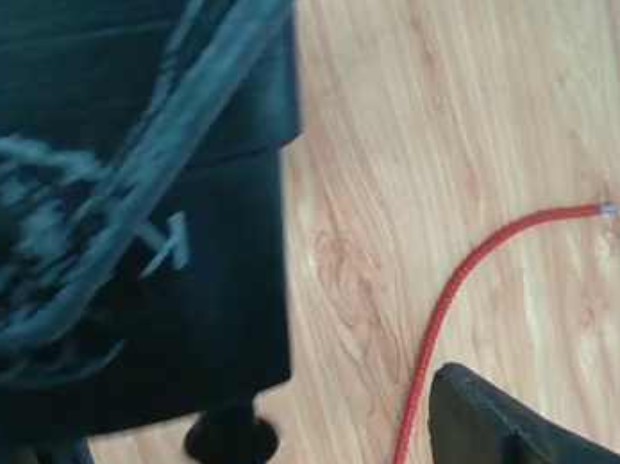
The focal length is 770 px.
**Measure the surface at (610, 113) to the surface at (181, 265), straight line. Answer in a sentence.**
The real-world distance between the surface at (610, 113) and the surface at (181, 265) is approximately 16.4 in.

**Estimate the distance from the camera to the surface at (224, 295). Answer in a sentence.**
In this image, the depth of the surface at (224, 295) is roughly 3.1 in.

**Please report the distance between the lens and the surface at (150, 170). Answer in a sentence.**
The distance from the camera to the surface at (150, 170) is 2.3 in.

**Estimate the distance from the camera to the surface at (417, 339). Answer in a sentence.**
The surface at (417, 339) sits 14.4 in from the camera.

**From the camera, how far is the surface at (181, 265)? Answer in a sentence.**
The distance between the lens and the surface at (181, 265) is 3.0 in.

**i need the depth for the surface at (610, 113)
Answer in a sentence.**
Seen from the camera, the surface at (610, 113) lies at a depth of 17.5 in.

